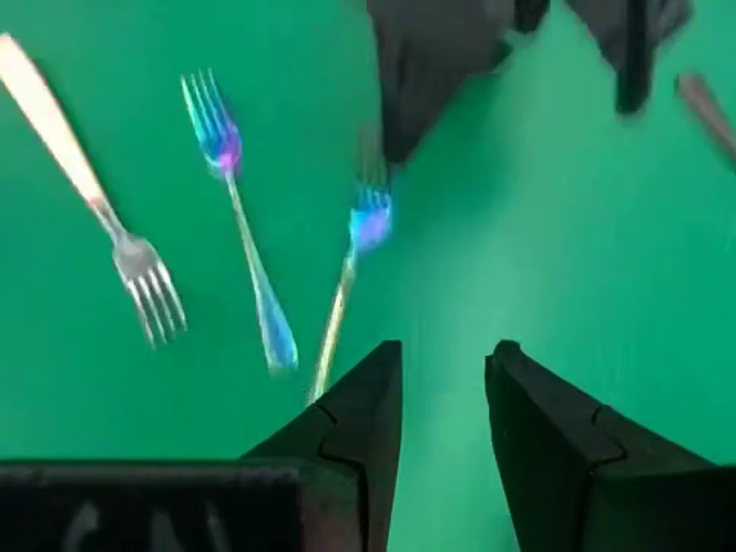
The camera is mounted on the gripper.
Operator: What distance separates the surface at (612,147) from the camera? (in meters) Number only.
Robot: 0.320
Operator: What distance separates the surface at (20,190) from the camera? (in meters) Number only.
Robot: 0.309
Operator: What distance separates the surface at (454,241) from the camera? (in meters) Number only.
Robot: 0.308
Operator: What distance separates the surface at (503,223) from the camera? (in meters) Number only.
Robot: 0.311
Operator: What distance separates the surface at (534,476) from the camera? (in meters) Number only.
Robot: 0.074
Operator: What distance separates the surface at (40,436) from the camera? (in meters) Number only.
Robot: 0.288
